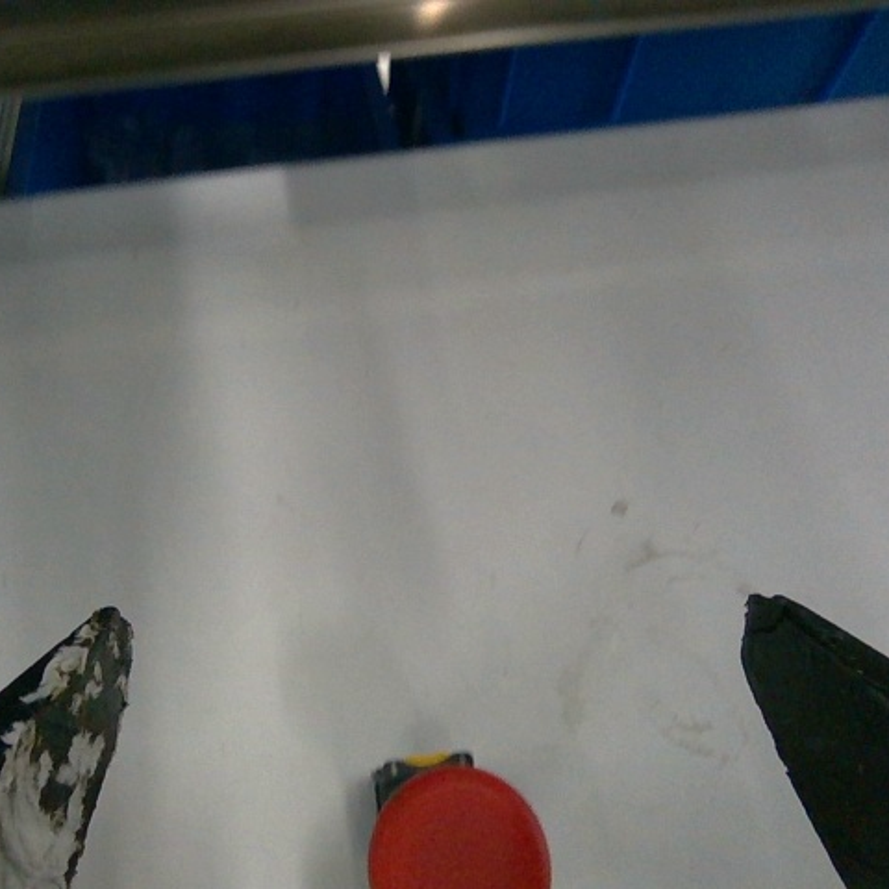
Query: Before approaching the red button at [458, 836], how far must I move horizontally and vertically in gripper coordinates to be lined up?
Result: 0.8cm to the right and 7.1cm down
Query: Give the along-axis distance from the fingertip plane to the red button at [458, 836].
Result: 1.6cm
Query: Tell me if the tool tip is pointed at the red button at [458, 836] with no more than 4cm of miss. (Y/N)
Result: N
